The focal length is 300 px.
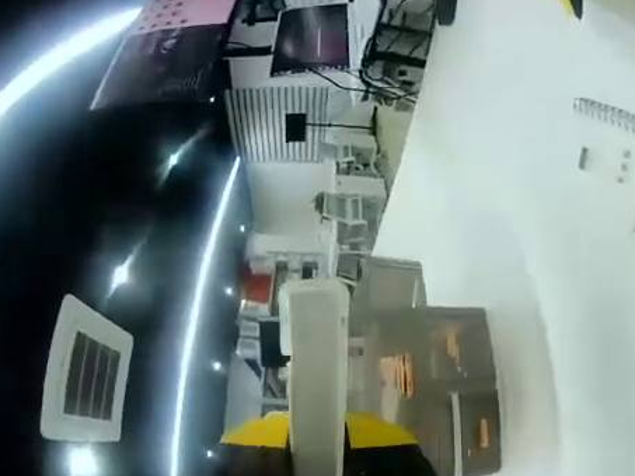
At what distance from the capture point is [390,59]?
2.512 feet

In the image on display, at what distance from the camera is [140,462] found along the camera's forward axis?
2102 millimetres

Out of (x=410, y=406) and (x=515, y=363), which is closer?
(x=410, y=406)

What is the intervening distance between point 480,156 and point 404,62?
0.556 metres

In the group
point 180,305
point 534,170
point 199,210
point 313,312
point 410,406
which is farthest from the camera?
point 199,210

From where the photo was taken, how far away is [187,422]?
11.279 feet

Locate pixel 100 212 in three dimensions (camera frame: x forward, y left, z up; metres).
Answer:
(2.124, 1.935, 0.295)

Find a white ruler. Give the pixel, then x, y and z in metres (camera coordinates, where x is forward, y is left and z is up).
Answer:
(317, 409), at (0.074, 0.000, -0.049)

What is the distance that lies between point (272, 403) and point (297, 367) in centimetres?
520.6

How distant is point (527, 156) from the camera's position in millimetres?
279

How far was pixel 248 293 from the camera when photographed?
5584 millimetres

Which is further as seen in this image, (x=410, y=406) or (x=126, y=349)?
(x=126, y=349)

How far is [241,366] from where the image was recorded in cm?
506.2

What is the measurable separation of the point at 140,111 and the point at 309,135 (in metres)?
3.193

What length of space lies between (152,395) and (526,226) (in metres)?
3.661

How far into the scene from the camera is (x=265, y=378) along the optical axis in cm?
481.9

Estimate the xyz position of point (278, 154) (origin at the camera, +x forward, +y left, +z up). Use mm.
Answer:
(5533, 749, 1620)

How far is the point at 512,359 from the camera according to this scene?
277 millimetres
